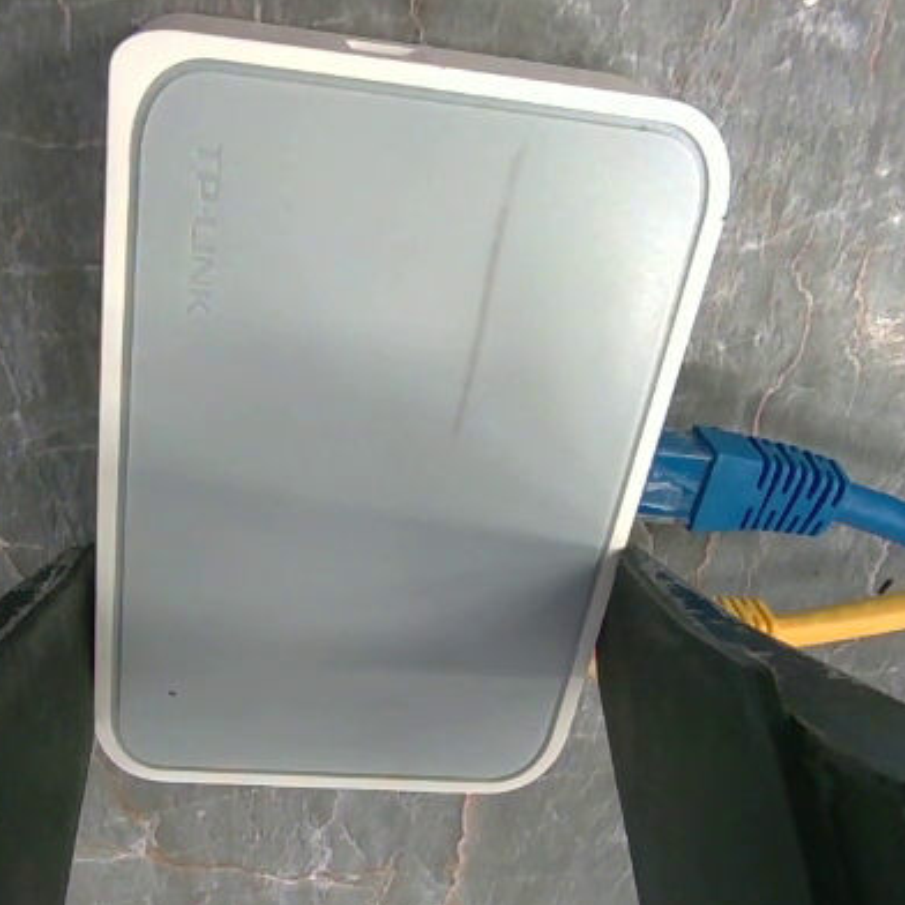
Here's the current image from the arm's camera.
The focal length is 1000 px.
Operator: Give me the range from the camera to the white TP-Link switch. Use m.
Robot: 0.121
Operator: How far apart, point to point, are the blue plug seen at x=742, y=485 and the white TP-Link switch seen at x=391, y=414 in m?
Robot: 0.054
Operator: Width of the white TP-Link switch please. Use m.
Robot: 0.069
